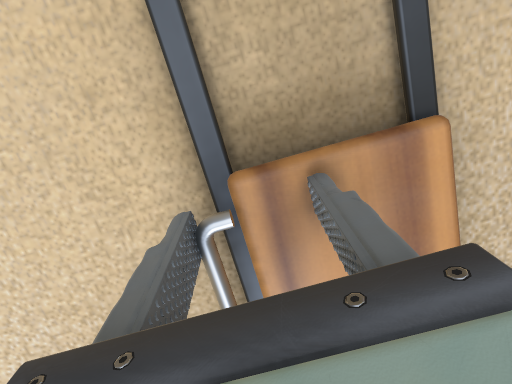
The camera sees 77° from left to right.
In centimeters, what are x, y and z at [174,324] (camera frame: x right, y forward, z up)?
(-1.9, 7.5, -3.1)

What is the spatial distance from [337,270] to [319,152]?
0.075 metres

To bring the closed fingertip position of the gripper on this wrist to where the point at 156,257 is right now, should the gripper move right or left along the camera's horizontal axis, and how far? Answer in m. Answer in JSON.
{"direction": "left", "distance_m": 0.041}

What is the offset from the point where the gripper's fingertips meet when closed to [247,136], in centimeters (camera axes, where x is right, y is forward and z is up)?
(-0.4, 1.6, 4.6)

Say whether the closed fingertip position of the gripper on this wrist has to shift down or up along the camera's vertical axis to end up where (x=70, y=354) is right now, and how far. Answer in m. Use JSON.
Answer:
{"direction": "down", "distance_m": 0.027}

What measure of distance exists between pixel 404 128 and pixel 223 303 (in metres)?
0.141

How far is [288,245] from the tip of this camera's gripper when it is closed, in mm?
30

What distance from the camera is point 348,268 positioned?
0.119m

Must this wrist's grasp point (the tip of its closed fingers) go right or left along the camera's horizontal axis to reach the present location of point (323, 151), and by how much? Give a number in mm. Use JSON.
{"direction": "right", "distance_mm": 39}

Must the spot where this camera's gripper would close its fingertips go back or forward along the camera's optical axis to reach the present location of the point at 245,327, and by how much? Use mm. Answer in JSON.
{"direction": "back", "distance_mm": 118}

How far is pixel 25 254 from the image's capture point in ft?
0.715

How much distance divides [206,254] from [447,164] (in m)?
0.144

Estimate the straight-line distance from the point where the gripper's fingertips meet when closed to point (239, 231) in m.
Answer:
0.030

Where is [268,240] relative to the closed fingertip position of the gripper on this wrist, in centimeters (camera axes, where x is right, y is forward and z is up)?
(0.8, 0.5, -1.7)

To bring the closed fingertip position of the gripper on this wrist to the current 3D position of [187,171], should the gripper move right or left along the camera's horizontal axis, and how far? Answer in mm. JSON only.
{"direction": "left", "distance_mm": 43}

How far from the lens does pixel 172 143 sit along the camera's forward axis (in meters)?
0.200

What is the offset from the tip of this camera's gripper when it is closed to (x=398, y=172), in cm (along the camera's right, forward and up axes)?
(8.2, -0.4, 2.3)

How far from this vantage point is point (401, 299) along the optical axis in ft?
0.203

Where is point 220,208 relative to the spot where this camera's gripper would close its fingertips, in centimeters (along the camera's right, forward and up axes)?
(-2.1, 1.9, 0.1)

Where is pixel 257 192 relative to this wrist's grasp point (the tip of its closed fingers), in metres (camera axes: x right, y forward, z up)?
(0.002, -0.004, 0.011)
